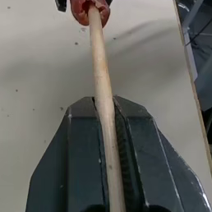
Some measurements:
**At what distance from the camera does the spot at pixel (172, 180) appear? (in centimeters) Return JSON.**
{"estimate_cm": 6.6}

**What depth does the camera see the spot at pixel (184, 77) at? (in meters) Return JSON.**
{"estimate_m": 0.309}

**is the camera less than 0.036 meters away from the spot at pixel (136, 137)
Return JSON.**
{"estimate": false}

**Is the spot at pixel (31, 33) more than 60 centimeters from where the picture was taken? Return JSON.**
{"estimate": false}

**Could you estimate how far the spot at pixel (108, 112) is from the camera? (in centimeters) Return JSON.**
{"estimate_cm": 8.7}

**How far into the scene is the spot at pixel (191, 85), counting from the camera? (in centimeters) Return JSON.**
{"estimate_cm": 30.2}

